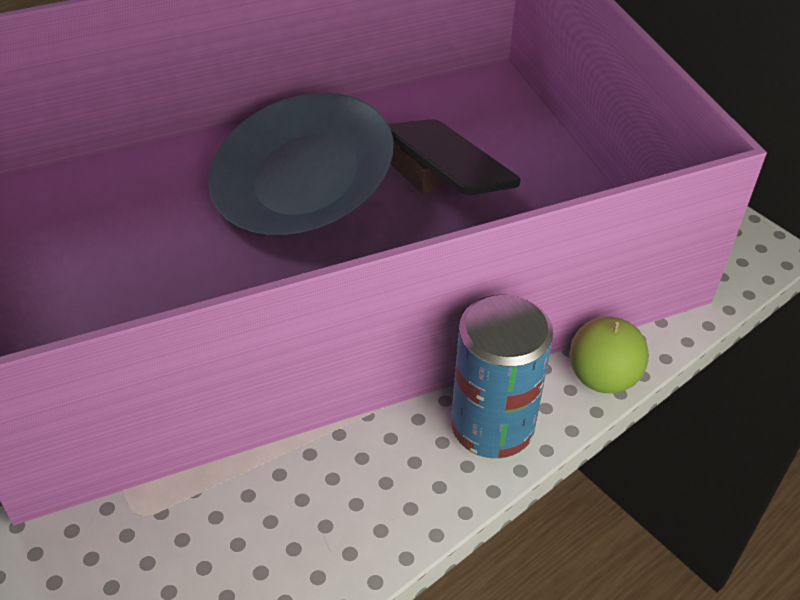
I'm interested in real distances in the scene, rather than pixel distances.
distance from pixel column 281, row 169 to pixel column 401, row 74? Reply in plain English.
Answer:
The 3D distance between pixel column 281, row 169 and pixel column 401, row 74 comes to 19.7 cm.
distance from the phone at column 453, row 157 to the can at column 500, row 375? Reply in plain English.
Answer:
The 3D distance between the phone at column 453, row 157 and the can at column 500, row 375 comes to 30.8 cm.
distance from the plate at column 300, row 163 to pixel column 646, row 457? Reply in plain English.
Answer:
The 3D distance between the plate at column 300, row 163 and pixel column 646, row 457 comes to 91.4 cm.
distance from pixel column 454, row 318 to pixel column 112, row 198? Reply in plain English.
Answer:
The 3D distance between pixel column 454, row 318 and pixel column 112, row 198 comes to 39.4 cm.
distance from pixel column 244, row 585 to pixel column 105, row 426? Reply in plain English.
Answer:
The 3D distance between pixel column 244, row 585 and pixel column 105, row 426 comes to 14.7 cm.
